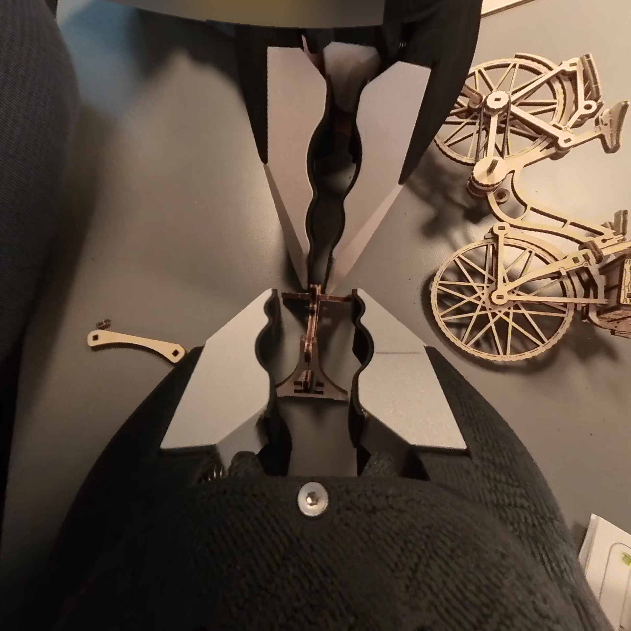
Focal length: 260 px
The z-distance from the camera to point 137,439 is 6.5 cm.
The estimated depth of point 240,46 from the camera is 10.7 cm.
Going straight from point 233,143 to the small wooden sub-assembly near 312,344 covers 16.5 cm.
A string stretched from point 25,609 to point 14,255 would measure 17.2 cm.
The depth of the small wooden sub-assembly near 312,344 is 12.9 cm.
